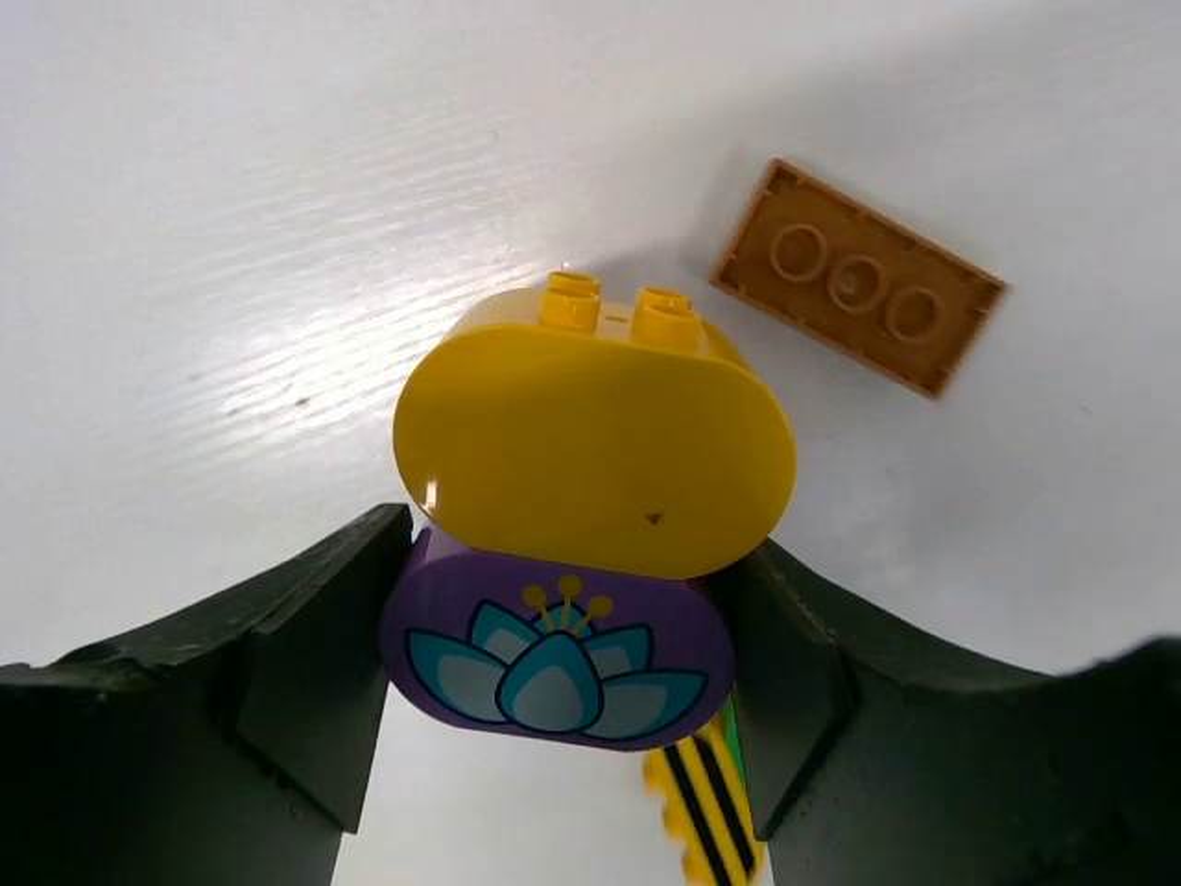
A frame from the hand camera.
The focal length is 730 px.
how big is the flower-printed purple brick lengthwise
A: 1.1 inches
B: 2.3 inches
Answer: B
